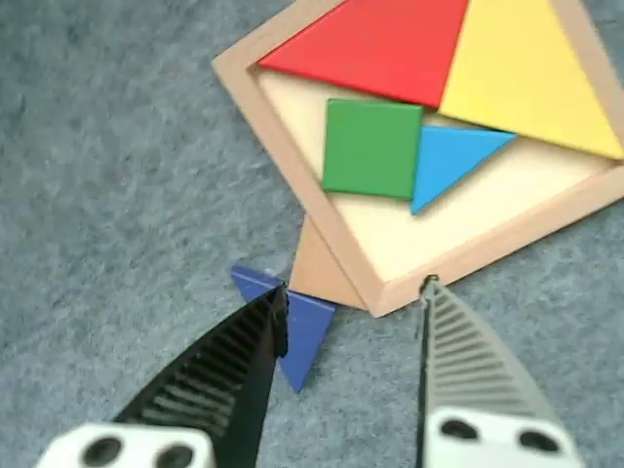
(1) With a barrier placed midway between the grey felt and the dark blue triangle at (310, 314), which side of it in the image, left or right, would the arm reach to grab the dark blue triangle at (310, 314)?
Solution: Right.
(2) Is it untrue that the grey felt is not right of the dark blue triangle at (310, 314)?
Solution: No.
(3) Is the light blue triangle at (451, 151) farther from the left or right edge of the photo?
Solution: Left.
